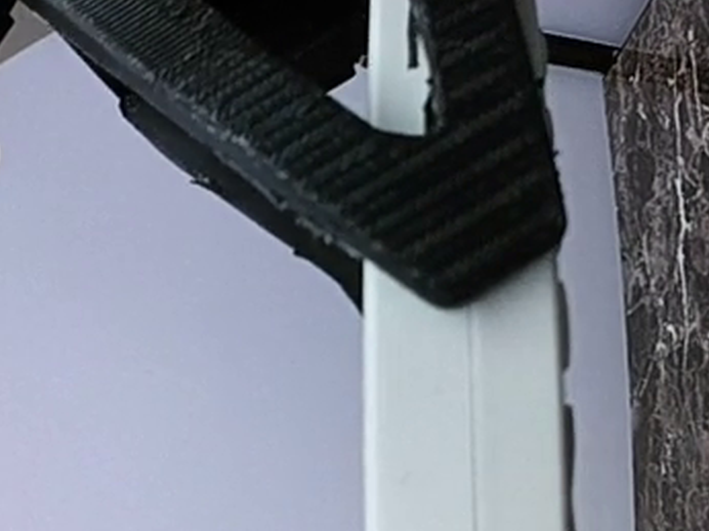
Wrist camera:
is point (279, 286) nearer to camera compared to point (701, 70)
Return a boolean. False
Am I right that point (589, 411) is closer to the camera than point (660, 425), or not? Return a boolean. False
Report the depth value at point (152, 458). In centimeters, please. A rough figure will do. 67 cm.
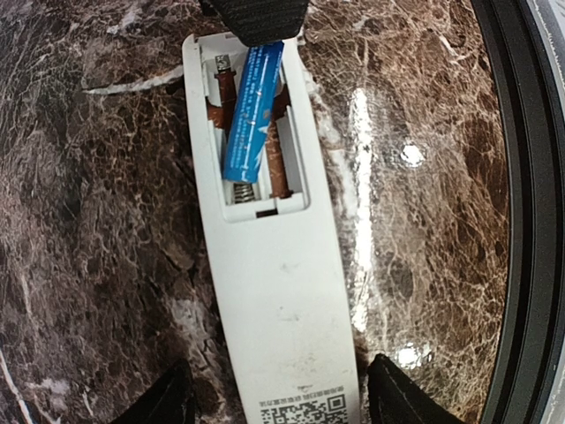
is point (373, 382) nearer to camera compared to point (445, 75)
Return a boolean. True
Am I right that point (263, 238) is closer to the camera than point (343, 25), or not? Return a boolean. True
Report the depth value at point (192, 382). In centimeters, please. A rough figure will do. 9 cm.
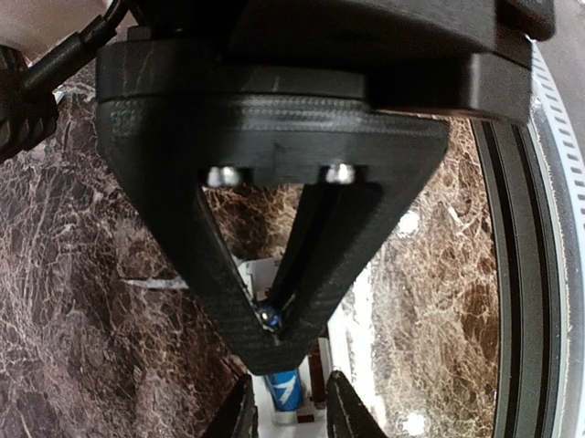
is point (250, 283) nearer to camera compared to point (249, 206)
Return a boolean. True
Am I right that point (274, 307) is closer to the camera than point (63, 261), or not? Return a boolean. True
Report the depth value at point (100, 372). In centimeters, please. A rough figure will do. 11 cm.
